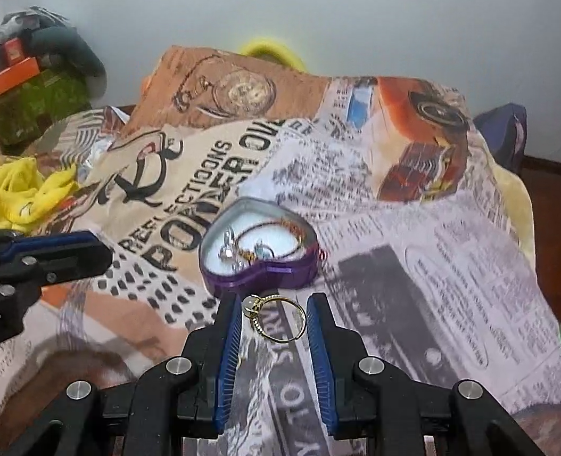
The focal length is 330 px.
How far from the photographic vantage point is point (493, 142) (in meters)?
1.118

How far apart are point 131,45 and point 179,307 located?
1571 mm

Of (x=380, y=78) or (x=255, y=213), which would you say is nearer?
(x=255, y=213)

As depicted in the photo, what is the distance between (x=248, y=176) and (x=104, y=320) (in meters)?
0.226

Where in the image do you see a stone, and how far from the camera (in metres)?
(276, 317), 0.245 metres

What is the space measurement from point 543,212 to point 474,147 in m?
1.116

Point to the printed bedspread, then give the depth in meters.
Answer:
(413, 254), 0.282 meters

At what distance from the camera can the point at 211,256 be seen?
0.269 m

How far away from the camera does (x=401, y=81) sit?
0.685 metres

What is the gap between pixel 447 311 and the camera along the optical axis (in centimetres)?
23.3

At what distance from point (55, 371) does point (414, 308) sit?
271mm

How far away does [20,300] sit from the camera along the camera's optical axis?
92 mm

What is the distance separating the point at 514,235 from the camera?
332mm

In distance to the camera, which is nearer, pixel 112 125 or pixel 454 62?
pixel 112 125

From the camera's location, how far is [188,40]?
1293mm

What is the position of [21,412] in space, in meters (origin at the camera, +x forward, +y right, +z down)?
(0.146, -0.177, 0.129)

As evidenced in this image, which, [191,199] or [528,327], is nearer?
[528,327]

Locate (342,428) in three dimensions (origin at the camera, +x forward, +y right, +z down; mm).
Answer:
(66, 15, 46)

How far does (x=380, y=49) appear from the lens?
120.6cm
